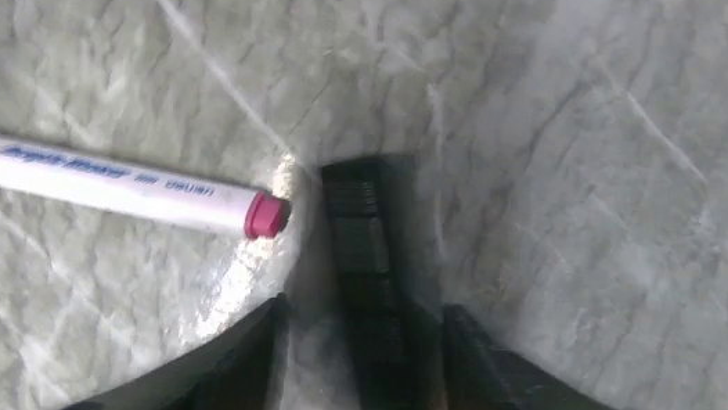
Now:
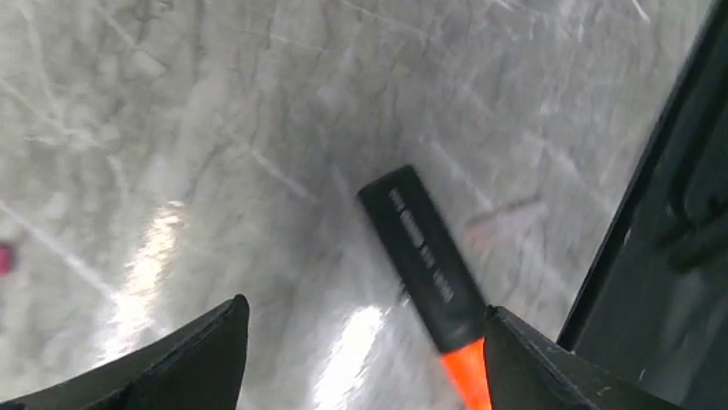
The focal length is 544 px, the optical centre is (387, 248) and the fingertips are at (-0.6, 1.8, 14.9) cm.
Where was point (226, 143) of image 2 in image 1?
[592, 80]
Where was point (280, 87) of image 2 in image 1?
[690, 1]
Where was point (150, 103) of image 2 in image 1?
[498, 11]
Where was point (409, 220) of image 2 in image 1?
out of view
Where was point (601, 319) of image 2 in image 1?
out of view
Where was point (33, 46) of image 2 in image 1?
out of view
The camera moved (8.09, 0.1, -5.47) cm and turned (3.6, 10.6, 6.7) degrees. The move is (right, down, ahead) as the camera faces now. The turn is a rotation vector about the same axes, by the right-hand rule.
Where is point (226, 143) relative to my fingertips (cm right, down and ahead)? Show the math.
Same point in image 1: (592, 80)
Lens distortion: small
With the camera's turn undone = (592, 80) rotated by (-3.6, -10.6, -6.7) degrees = (464, 108)
Disparity in x = 464 - 226 = 238 px
Pixels from centre = 464 - 387 = 77 px
Depth = (focal length × move right - pixels from centre × move ahead) / disparity = (544 × 8.09 - 77 × (-5.47)) / 238 = (4400.96 - (-421.19)) / 238 = 4822.15 / 238 = 20.3 cm
Right of the camera = (x - centre x) × depth / focal length = (226 - 387) × 20.3 / 544 = -6.0 cm
Down from the camera = (y - centre y) × depth / focal length = (143 - 248) × 20.3 / 544 = -3.9 cm
Offset = (right, down, depth) - fingertips = (-6.0, -3.9, 20.3) - (-0.6, 1.8, 14.9) = (-5.4, -5.7, 5.4) cm
Is that point where the fingertips would close? no
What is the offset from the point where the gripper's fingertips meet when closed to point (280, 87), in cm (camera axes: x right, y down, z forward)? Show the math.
Same point in image 1: (690, 1)
Lens distortion: small
With the camera's turn undone = (690, 1) rotated by (-3.6, -10.6, -6.7) degrees = (538, 33)
Disparity in x = 538 - 280 = 258 px
Pixels from centre = 538 - 387 = 151 px
Depth = (focal length × move right - pixels from centre × move ahead) / disparity = (544 × 8.09 - 151 × (-5.47)) / 258 = (4400.96 - (-825.97)) / 258 = 5226.93 / 258 = 20.3 cm
Right of the camera = (x - centre x) × depth / focal length = (280 - 387) × 20.3 / 544 = -4.0 cm
Down from the camera = (y - centre y) × depth / focal length = (87 - 248) × 20.3 / 544 = -6.0 cm
Offset = (right, down, depth) - fingertips = (-4.0, -6.0, 20.3) - (-0.6, 1.8, 14.9) = (-3.4, -7.8, 5.4) cm
Is that point where the fingertips would close? no
